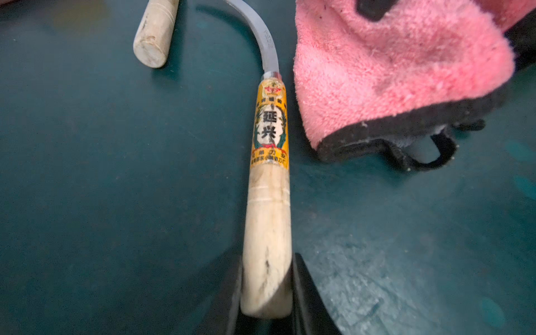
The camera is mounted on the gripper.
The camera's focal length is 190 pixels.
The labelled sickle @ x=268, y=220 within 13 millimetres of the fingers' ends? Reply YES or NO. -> NO.
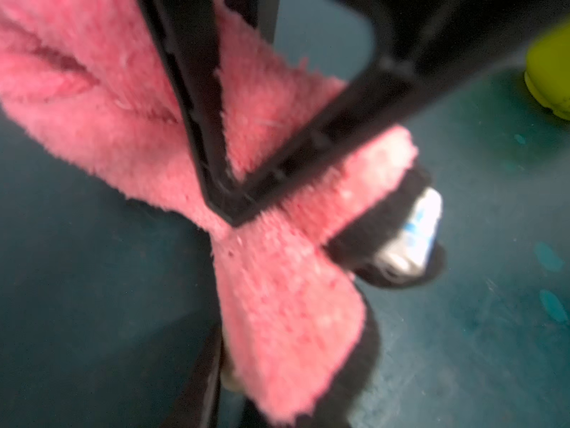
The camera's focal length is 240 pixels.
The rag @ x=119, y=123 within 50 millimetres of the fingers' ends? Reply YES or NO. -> NO.
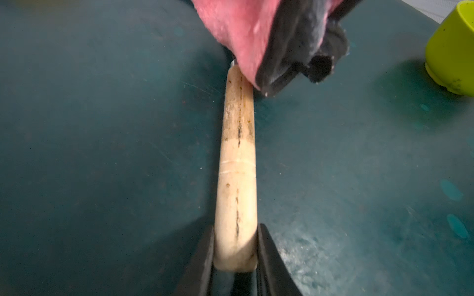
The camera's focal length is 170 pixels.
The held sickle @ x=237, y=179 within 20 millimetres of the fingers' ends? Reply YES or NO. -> NO.
